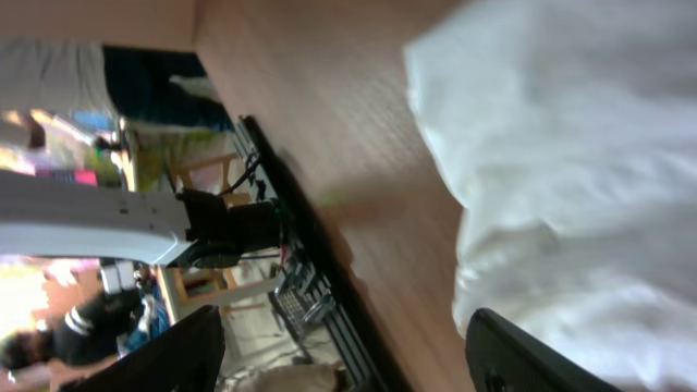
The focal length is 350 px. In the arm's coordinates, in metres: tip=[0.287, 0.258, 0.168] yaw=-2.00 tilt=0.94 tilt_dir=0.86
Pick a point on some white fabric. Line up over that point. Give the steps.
White fabric: at (552, 81)
Going straight down, the gripper lands at: (594, 219)
Gap right in the picture ≈ -0.032 m
Gap up in the picture ≈ 0.079 m
Picture right, in the arm's axes = (cos(yaw), sin(yaw)) = (cos(-2.00), sin(-2.00)) = (-0.416, -0.909)
Picture up, in the arm's axes = (-sin(yaw), cos(yaw)) = (0.909, -0.416)
Move = gap right · picture right + gap up · picture up = -0.032 · (-0.416, -0.909) + 0.079 · (0.909, -0.416) = (0.085, -0.004) m
Goal = tip + move = (0.287, 0.258) + (0.085, -0.004) = (0.372, 0.254) m
Distance to move = √(0.085² + (-0.004)²) = 0.085 m
Lined up before moving (within 0.02 m)? 0.085 ≥ 0.02, so no
